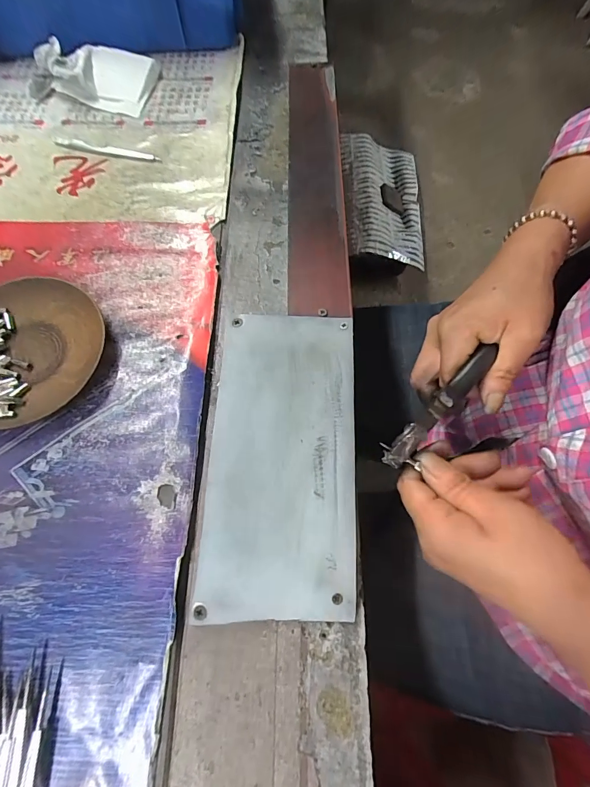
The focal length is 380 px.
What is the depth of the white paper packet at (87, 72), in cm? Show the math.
Edge pixels: (33, 55), (158, 78)
Actual size ≈ 12.8 cm
Apparent size = √((158 - 33)² + (78 - 55)²) = 127 px
Distance from the camera = focal length · actual size / apparent size = 380 · 12.8 / 127 = 38.3 cm
